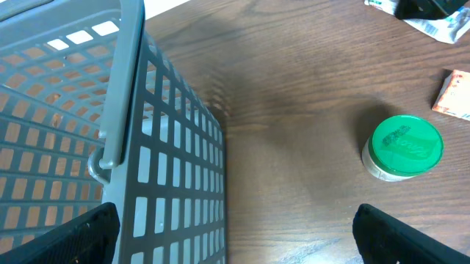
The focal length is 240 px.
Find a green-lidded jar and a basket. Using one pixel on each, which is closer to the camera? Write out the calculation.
Green-lidded jar: pixel (404, 147), depth ≈ 25.1 cm
Basket: pixel (111, 136), depth ≈ 13.0 cm
Depths: 13.0 < 25.1
Closer: basket
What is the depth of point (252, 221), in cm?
36.7
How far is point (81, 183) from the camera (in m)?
0.393
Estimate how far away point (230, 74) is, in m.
0.453
